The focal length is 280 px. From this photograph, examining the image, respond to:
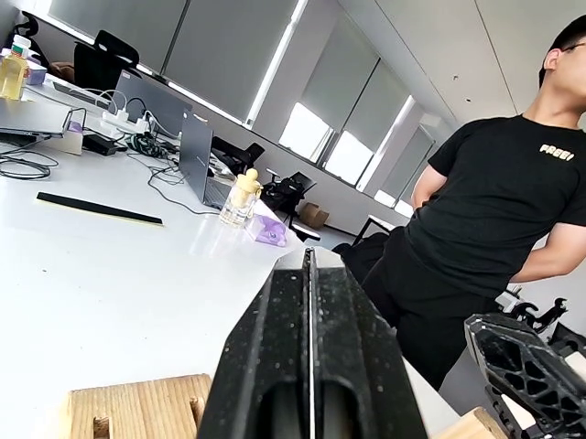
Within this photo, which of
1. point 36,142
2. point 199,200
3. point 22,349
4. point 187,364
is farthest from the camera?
point 199,200

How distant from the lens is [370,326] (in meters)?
0.061

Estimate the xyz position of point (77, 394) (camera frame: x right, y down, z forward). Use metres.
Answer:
(-0.201, 0.140, 0.246)

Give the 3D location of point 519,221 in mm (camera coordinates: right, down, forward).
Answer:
(591, -43, 763)

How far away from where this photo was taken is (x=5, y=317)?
290mm

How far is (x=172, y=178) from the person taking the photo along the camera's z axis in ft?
3.180

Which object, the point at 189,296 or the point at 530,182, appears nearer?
the point at 189,296

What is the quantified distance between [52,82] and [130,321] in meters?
1.482

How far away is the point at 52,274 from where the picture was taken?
0.370 meters

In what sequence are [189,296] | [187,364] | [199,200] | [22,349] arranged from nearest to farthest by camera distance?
1. [22,349]
2. [187,364]
3. [189,296]
4. [199,200]

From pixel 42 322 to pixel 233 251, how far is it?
43.2cm

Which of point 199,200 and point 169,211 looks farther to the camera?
point 199,200

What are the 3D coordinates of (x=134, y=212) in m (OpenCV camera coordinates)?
(-0.383, -0.057, 0.631)

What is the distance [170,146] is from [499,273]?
132.1 cm

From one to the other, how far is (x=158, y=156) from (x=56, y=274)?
849 millimetres

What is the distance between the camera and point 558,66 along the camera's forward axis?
0.747 m

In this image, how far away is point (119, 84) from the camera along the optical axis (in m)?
1.257

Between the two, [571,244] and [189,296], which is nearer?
[189,296]

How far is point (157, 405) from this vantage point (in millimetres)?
270

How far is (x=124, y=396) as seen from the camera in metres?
0.263

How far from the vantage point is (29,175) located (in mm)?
539

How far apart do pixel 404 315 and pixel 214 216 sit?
0.672 metres

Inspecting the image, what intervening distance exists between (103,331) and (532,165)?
1.002 metres
